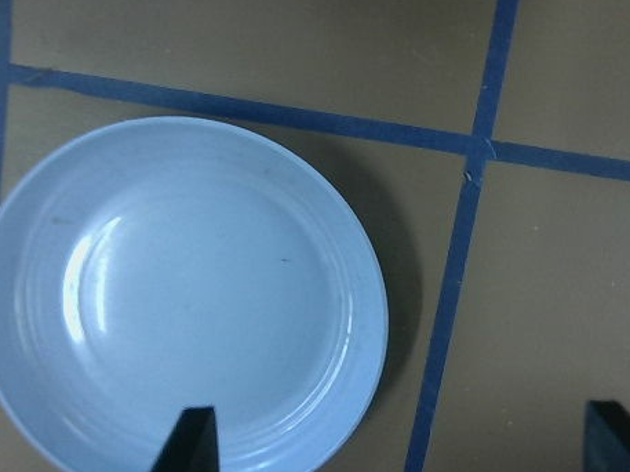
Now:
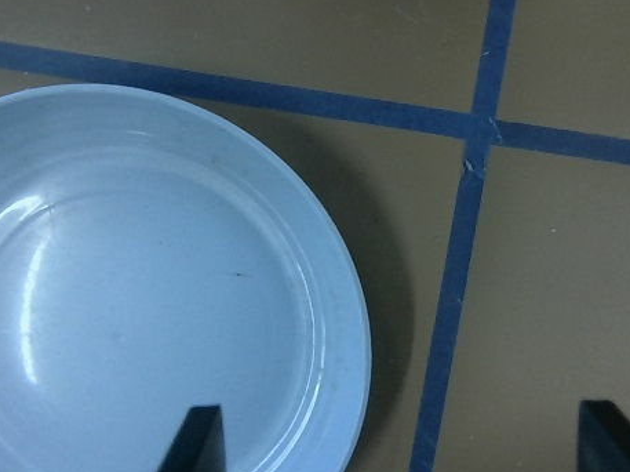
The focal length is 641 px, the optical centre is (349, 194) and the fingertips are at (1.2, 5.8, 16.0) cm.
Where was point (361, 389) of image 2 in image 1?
[380, 349]
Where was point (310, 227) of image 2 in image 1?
[341, 224]
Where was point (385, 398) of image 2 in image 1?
[398, 356]
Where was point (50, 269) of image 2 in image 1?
[137, 254]
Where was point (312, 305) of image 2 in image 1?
[342, 285]
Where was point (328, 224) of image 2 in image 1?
[355, 222]
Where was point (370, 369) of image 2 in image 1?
[387, 334]
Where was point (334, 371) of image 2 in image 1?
[358, 336]
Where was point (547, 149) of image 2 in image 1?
[533, 164]
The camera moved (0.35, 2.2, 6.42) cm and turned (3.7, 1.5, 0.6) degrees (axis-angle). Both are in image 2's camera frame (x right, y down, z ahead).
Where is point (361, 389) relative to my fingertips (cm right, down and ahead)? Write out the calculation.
In image 1: (380, 349)
Lens distortion: small
With the camera's turn undone = (380, 349) rotated by (-3.7, -1.5, -0.6) degrees = (365, 393)
Parallax in x = 365 − 361 = 4 px, too small to triangulate
Estimated depth ≈ 23.5 cm
Right of the camera = (x − centre x) × depth ÷ focal length = (361 − 349) × 23.5 ÷ 641 = 0.4 cm
Down from the camera = (y − centre y) × depth ÷ focal length = (389 − 194) × 23.5 ÷ 641 = 7.1 cm
From the fingertips = (right, down, depth) − fingertips = (0.4, 7.1, 23.5) − (1.2, 5.8, 16.0) = (-0.8, 1.3, 7.5) cm
Between the fingers? no
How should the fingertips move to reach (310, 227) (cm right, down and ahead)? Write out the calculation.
In image 1: (341, 224)
Lens distortion: small
With the camera's turn undone = (341, 224) rotated by (-3.7, -1.5, -0.6) degrees = (325, 266)
Parallax in y = 266 − 227 = 39 px
Pixels from centre = 266 − 194 = 72 px
Depth = (focal length × move down − pixels from centre × move ahead) ÷ parallax = (641 × 2.2 − 72 × 6.42) ÷ 39 = (1410.2 − 462.24) ÷ 39 = 947.96 ÷ 39 = 24.3 cm
Right of the camera = (x − centre x) × depth ÷ focal length = (310 − 349) × 24.3 ÷ 641 = -1.5 cm
Down from the camera = (y − centre y) × depth ÷ focal length = (227 − 194) × 24.3 ÷ 641 = 1.3 cm
From the fingertips = (right, down, depth) − fingertips = (-1.5, 1.3, 24.3) − (1.2, 5.8, 16.0) = (-2.7, -4.5, 8.3) cm
Between the fingers? no
